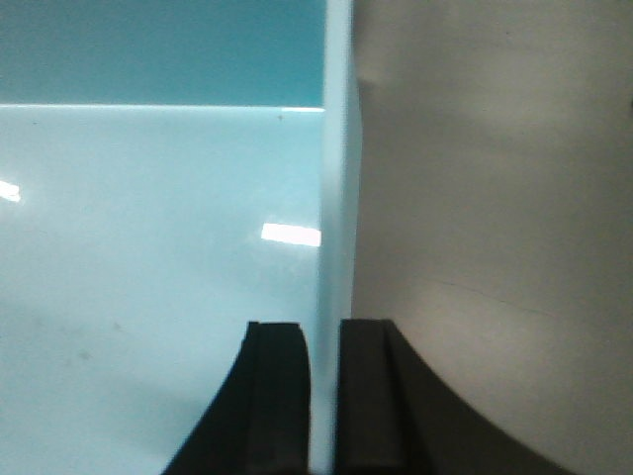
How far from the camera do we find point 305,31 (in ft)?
0.618

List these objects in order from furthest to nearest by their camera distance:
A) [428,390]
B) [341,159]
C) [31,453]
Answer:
[31,453], [341,159], [428,390]

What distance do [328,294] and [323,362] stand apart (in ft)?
0.124

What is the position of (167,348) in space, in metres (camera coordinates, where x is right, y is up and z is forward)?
(-0.073, -0.062, 0.239)

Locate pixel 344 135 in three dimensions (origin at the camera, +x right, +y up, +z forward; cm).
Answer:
(0.7, 2.2, 12.4)

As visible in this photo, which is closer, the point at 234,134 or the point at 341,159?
the point at 341,159

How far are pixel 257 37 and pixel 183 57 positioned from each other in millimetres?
38

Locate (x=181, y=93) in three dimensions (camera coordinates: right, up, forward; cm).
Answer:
(-6.4, 6.0, 23.1)

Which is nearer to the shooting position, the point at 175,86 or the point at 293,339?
the point at 293,339

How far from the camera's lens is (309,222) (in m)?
0.237

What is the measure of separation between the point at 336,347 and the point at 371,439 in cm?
4.0

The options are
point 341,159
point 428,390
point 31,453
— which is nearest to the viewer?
point 428,390

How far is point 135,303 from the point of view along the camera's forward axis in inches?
9.36

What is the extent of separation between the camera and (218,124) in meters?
0.237

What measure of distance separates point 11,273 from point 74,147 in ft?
0.214

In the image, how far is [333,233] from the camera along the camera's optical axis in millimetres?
133

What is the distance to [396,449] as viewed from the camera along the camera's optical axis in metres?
0.071

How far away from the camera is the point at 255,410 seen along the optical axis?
3.23 inches

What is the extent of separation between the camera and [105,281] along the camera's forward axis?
234 millimetres

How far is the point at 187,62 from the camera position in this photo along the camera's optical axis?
21.5 cm

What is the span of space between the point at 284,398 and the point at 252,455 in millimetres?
15

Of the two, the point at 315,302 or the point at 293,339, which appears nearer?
the point at 293,339

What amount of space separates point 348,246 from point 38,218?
0.513 feet
